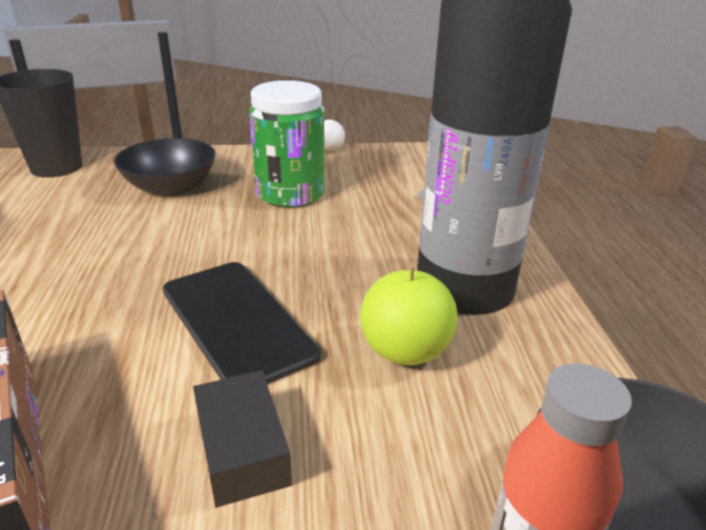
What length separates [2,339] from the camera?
352 mm

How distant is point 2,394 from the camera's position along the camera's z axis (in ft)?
1.032

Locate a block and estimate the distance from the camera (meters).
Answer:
(242, 439), 0.346 meters

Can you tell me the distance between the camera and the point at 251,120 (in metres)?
0.617

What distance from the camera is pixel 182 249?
0.576 metres

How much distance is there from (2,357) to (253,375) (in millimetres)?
143

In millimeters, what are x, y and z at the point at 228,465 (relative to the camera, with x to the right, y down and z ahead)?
(-68, 110, 331)

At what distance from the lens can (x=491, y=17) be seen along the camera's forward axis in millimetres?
376

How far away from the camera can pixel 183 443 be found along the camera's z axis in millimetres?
380

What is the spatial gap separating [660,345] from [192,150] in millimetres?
1669

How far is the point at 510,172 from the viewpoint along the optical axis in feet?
1.410

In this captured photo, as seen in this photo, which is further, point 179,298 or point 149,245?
point 149,245

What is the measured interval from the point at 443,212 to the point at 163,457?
0.261 metres

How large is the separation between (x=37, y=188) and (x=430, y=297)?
0.501 m

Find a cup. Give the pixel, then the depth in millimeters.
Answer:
(42, 119), 663 millimeters

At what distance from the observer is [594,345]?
0.467 metres

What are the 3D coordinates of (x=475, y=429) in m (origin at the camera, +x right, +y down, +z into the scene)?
(0.081, 0.108, 0.393)

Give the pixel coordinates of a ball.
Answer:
(333, 136)

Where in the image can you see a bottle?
(567, 455)
